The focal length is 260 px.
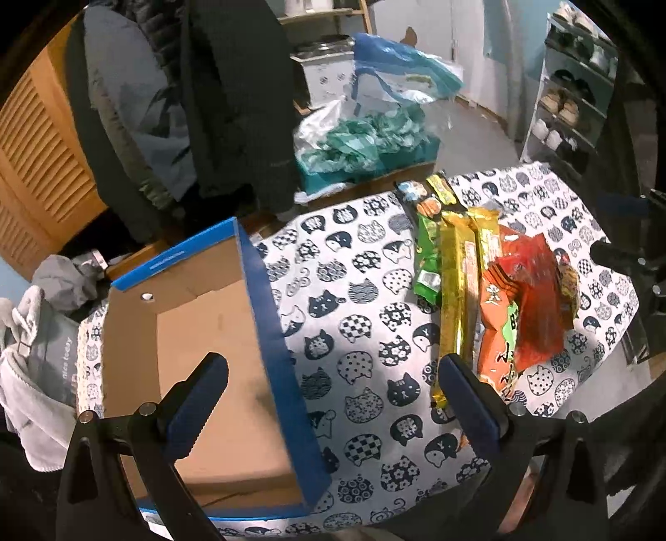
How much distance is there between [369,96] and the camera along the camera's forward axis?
448 mm

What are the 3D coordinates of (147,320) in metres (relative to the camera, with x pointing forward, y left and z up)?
(0.331, 0.298, -0.065)

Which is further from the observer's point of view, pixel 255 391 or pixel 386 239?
pixel 386 239

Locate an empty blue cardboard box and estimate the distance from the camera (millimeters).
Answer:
[239,329], 328 millimeters

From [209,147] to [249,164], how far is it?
16.2 cm

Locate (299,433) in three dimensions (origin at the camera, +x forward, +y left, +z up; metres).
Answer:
(0.197, 0.028, -0.136)

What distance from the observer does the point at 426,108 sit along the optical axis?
42.0cm

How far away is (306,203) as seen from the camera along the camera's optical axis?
0.53 m

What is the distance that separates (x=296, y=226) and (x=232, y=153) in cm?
31.3

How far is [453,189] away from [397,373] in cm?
32.3

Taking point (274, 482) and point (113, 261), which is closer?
point (274, 482)

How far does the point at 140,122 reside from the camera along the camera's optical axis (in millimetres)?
335

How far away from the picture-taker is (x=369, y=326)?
302mm

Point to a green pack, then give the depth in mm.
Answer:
[428, 257], 304 mm

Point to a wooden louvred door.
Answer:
[38, 157]

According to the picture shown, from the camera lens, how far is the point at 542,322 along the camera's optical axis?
0.20 metres

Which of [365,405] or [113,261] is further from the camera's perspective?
[113,261]

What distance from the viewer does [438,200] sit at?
1.146 feet

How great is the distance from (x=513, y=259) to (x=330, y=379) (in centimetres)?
24.4

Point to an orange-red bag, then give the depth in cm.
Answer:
(533, 304), 20.4 cm

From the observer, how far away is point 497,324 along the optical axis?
17.9cm

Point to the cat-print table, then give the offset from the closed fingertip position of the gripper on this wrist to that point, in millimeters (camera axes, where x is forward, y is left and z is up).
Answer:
(366, 333), offset (167, -42, -28)

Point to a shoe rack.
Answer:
(575, 90)
